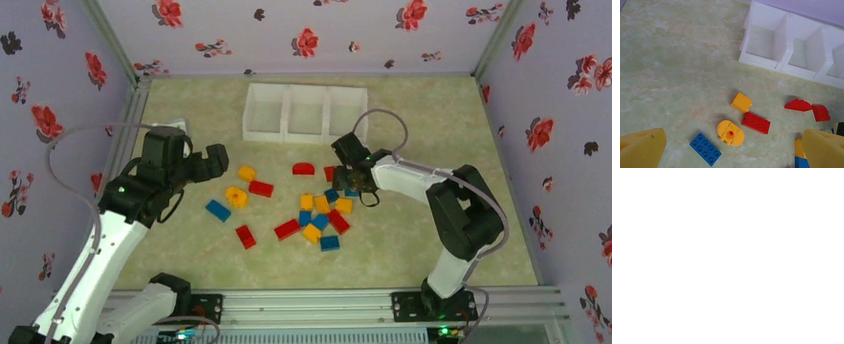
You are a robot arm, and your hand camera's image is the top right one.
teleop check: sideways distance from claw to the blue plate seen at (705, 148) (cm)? 6.0 to the left
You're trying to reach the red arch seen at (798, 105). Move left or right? right
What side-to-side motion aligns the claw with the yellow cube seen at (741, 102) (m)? 0.017 to the right
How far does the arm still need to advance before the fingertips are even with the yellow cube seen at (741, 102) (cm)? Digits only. 19.7
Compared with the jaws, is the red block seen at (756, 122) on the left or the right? right
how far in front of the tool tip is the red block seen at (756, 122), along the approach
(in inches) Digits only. 6.9
